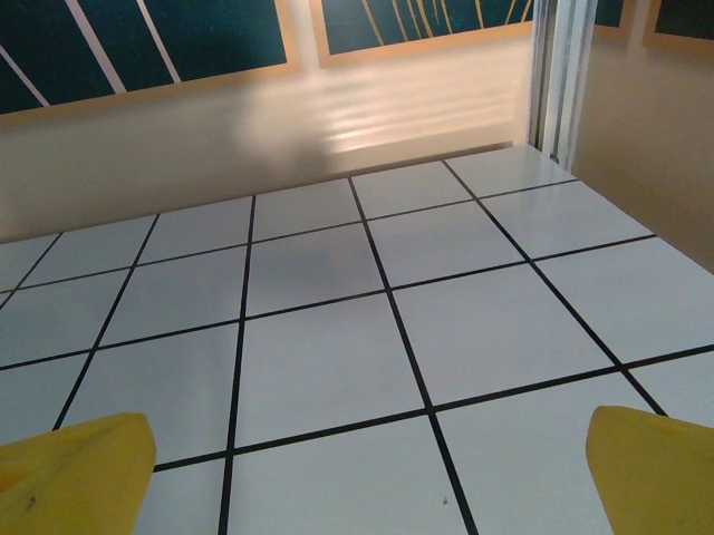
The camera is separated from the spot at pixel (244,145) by 463 mm.
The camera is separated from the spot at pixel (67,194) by 460 mm.
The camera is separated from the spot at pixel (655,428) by 76 mm.
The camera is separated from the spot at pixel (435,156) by 501 mm.
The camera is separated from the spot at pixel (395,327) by 270 mm.
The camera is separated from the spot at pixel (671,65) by 332 mm.
